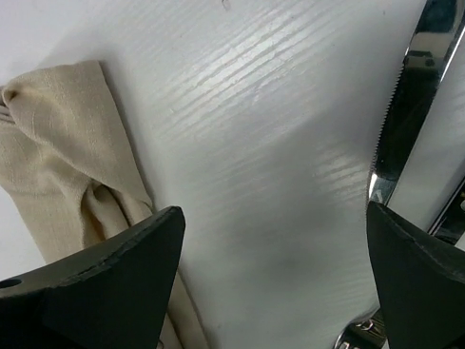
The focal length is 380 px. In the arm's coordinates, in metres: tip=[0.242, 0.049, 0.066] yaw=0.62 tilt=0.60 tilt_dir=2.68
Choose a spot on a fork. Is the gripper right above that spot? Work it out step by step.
Fork: at (362, 339)
Where the gripper would land: (303, 173)
Error right in the picture ≈ 0.034 m
Error up in the picture ≈ -0.100 m
Picture right, in the arm's axes = (cos(yaw), sin(yaw)) = (cos(0.62), sin(0.62)) = (0.814, 0.581)
Picture up, in the arm's axes = (-sin(yaw), cos(yaw)) = (-0.581, 0.814)
Move = error right × picture right + error up × picture up = 0.034 × (0.814, 0.581) + (-0.100) × (-0.581, 0.814) = (0.086, -0.062) m
Goal = tip + move = (0.242, 0.049) + (0.086, -0.062) = (0.328, -0.013) m
Length of the move = √(0.086² + (-0.062)²) = 0.106 m
Lined up (within 0.02 m)? 0.106 ≥ 0.02, so no
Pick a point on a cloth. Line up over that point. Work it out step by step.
Cloth: at (55, 147)
Where the gripper would land: (303, 173)
Error right in the picture ≈ -0.125 m
Error up in the picture ≈ 0.013 m
Picture right, in the arm's axes = (cos(yaw), sin(yaw)) = (cos(0.62), sin(0.62)) = (0.814, 0.581)
Picture up, in the arm's axes = (-sin(yaw), cos(yaw)) = (-0.581, 0.814)
Move = error right × picture right + error up × picture up = -0.125 × (0.814, 0.581) + 0.013 × (-0.581, 0.814) = (-0.109, -0.062) m
Goal = tip + move = (0.242, 0.049) + (-0.109, -0.062) = (0.133, -0.013) m
Length of the move = √((-0.109)² + (-0.062)²) = 0.125 m
Already lined up (within 0.02 m)? 0.125 ≥ 0.02, so no
